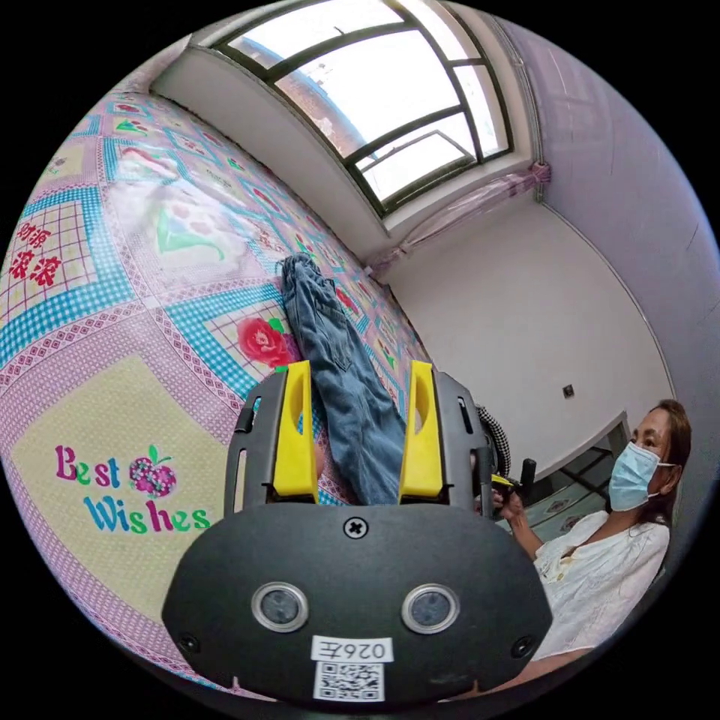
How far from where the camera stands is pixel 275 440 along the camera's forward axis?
7.4 centimetres

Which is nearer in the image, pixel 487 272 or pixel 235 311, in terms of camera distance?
pixel 235 311

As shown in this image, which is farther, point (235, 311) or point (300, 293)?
point (300, 293)

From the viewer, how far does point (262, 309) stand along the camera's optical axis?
0.333 meters

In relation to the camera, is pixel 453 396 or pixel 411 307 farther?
pixel 411 307

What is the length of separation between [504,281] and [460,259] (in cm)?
51.0

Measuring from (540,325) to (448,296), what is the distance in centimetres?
92.5

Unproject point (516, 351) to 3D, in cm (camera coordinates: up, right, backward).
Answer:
(13.3, 134.8, -155.8)

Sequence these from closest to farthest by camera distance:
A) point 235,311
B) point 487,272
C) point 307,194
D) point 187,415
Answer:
point 187,415 < point 235,311 < point 307,194 < point 487,272

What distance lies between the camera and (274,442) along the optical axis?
73mm

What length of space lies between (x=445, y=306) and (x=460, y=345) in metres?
0.420

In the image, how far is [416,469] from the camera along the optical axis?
0.218 ft

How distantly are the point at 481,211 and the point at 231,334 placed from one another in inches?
91.44

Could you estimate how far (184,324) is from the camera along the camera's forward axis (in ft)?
0.617

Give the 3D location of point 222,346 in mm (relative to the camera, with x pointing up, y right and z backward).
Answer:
(24, -172, -227)

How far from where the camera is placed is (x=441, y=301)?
6.417ft

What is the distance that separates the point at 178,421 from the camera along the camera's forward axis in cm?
13.5

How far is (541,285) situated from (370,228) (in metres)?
1.711

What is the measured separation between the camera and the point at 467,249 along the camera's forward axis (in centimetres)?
188.2

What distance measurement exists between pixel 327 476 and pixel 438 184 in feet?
7.974

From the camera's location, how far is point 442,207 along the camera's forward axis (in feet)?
5.181

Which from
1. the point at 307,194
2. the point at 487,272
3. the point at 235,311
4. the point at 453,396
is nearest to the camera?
the point at 453,396

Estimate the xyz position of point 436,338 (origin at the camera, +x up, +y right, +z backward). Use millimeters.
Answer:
(269, 708, -1944)
